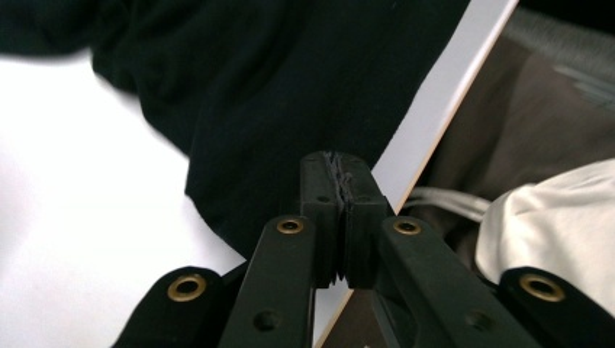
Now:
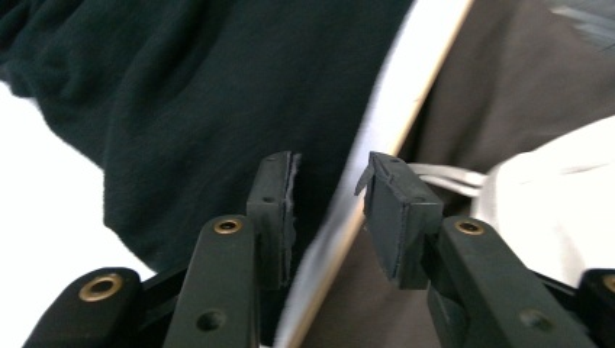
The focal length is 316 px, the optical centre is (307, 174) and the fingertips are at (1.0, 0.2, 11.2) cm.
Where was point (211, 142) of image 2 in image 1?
[273, 138]
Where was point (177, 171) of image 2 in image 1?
[244, 158]
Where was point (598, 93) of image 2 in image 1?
[590, 141]
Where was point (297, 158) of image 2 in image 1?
[338, 158]
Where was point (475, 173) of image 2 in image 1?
[482, 200]
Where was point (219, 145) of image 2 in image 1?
[279, 142]
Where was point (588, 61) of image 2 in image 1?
[583, 113]
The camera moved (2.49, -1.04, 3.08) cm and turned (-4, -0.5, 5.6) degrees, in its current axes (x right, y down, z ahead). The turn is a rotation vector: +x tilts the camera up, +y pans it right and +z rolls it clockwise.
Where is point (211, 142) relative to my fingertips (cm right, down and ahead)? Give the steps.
In image 1: (273, 138)
Lens distortion: small
With the camera's turn undone = (273, 138) rotated by (4, 0.5, -5.6) degrees = (271, 119)
Disparity in x = 271 − 211 = 60 px
Pixels from centre = 271 − 307 = -36 px
Depth = (focal length × move right − pixels from centre × move ahead) ÷ disparity = (316 × 2.49 − (-36) × 3.08) ÷ 60 = (786.84 − (-110.88)) ÷ 60 = 897.72 ÷ 60 = 15.0 cm
Right of the camera = (x − centre x) × depth ÷ focal length = (211 − 307) × 15.0 ÷ 316 = -4.6 cm
Down from the camera = (y − centre y) × depth ÷ focal length = (142 − 174) × 15.0 ÷ 316 = -1.5 cm
From the fingertips = (right, down, depth) − fingertips = (-4.6, -1.5, 15.0) − (1.0, 0.2, 11.2) = (-5.6, -1.7, 3.8) cm
Between the fingers? no
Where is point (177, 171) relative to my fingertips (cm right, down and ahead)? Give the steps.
In image 1: (244, 158)
Lens distortion: small
With the camera's turn undone = (244, 158) rotated by (4, 0.5, -5.6) degrees = (244, 142)
Disparity in x = 244 − 177 = 67 px
Pixels from centre = 244 − 307 = -63 px
Depth = (focal length × move right − pixels from centre × move ahead) ÷ disparity = (316 × 2.49 − (-63) × 3.08) ÷ 67 = (786.84 − (-194.04)) ÷ 67 = 980.88 ÷ 67 = 14.6 cm
Right of the camera = (x − centre x) × depth ÷ focal length = (177 − 307) × 14.6 ÷ 316 = -6.0 cm
Down from the camera = (y − centre y) × depth ÷ focal length = (171 − 174) × 14.6 ÷ 316 = -0.1 cm
From the fingertips = (right, down, depth) − fingertips = (-6.0, -0.1, 14.6) − (1.0, 0.2, 11.2) = (-7.0, -0.3, 3.4) cm
Between the fingers? no
